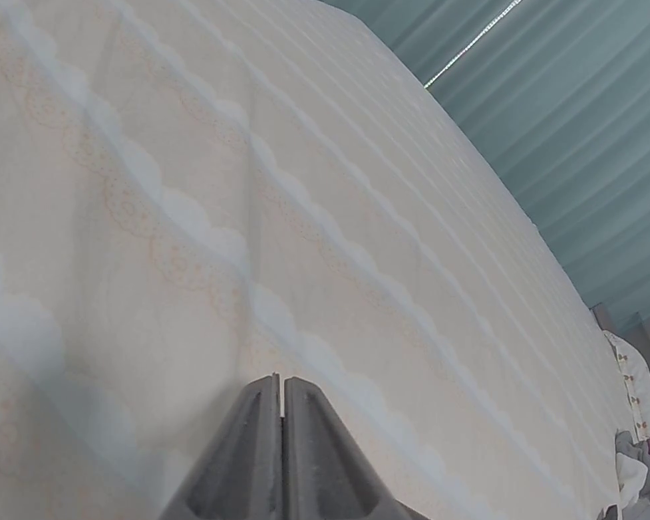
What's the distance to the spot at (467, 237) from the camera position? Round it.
39 centimeters
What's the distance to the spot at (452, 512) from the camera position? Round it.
16 centimeters
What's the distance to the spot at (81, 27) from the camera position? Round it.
13 centimeters
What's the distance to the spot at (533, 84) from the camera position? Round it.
108 centimeters
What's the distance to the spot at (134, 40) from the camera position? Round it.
16 centimeters
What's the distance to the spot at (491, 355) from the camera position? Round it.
28 centimeters
